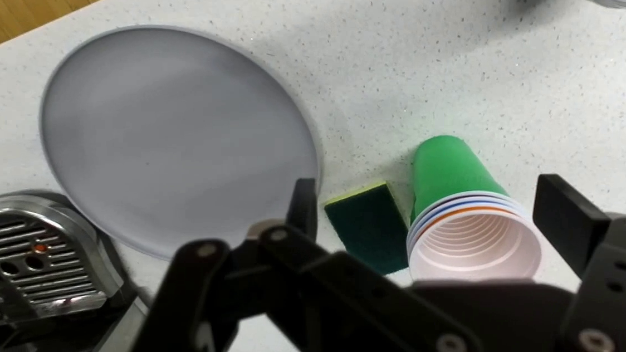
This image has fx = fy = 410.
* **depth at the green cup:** 311 mm
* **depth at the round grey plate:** 405 mm
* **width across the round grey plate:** 232 mm
